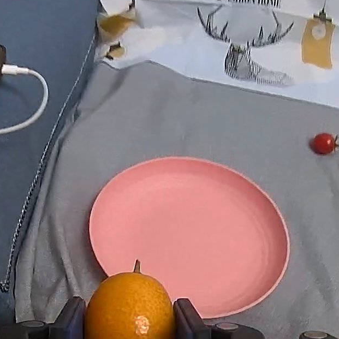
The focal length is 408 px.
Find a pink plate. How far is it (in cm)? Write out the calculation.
Pixel: (186, 221)
Edge pixels: (99, 191), (285, 272)
Apparent span = √((285 - 99)² + (272 - 191)²) = 203 px
Actual span ≈ 20.2 cm
Depth = focal length × actual span / apparent span = 408 × 20.2 / 203 = 40.6 cm
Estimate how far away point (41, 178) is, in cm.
43.2
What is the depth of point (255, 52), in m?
0.67
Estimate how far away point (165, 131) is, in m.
0.53
